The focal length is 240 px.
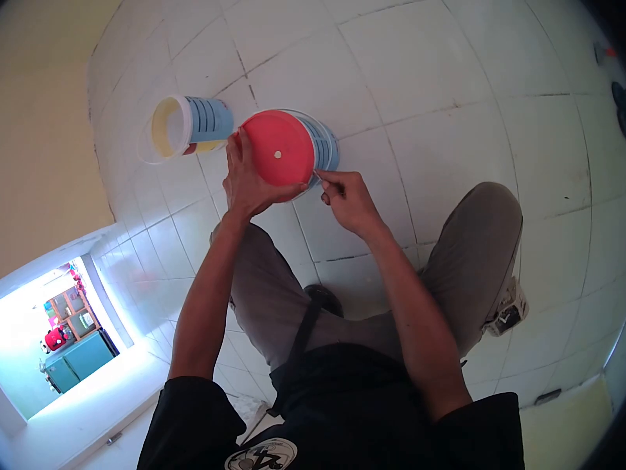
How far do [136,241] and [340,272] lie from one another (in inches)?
49.49

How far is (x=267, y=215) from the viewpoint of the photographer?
715mm

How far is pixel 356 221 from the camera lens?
0.357m

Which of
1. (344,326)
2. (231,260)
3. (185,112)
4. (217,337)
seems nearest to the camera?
(217,337)

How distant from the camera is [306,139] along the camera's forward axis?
0.400 m

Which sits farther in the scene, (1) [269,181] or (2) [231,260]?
(1) [269,181]

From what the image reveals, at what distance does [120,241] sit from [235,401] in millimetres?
1387

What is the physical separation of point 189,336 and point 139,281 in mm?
1572

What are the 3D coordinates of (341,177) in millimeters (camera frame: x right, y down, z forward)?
(46, -92, 380)

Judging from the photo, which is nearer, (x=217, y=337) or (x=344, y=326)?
(x=217, y=337)

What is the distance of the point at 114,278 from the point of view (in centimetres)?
169.7

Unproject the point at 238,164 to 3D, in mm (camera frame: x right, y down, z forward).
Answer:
(-137, -131, 421)

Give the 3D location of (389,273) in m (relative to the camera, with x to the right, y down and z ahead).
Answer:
(0.114, 0.056, 0.340)

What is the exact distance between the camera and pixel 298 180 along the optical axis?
429 mm

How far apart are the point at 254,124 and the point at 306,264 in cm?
44.1

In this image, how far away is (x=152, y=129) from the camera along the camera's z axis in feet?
1.765

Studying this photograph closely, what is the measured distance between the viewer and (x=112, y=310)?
2116 mm

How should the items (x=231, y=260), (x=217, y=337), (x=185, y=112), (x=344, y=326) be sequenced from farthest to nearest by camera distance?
(x=185, y=112)
(x=344, y=326)
(x=231, y=260)
(x=217, y=337)

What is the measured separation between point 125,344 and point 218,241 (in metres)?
3.222

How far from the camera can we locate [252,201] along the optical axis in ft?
1.328

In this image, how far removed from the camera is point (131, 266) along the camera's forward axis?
54.58 inches

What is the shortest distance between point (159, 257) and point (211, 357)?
1.042m
